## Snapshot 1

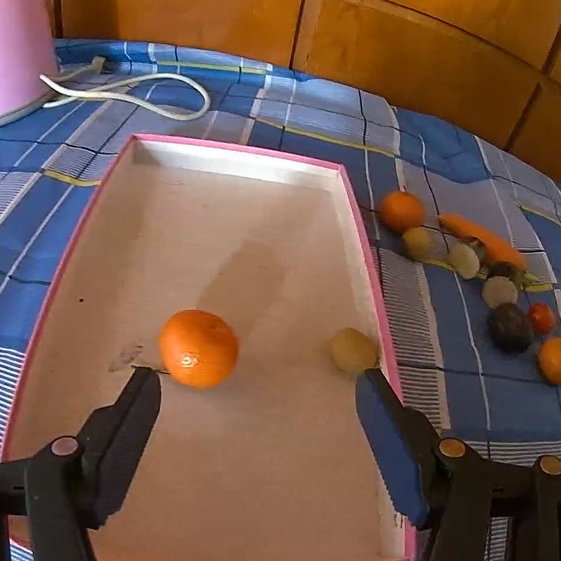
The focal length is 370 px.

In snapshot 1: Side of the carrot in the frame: right.
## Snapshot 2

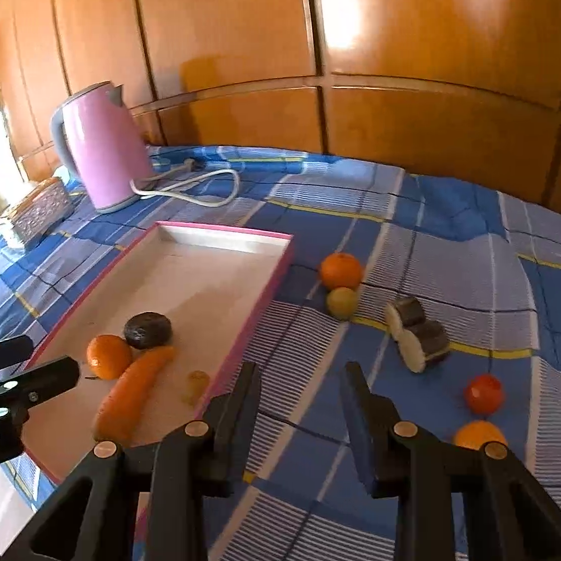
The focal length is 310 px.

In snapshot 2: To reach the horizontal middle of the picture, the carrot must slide right.
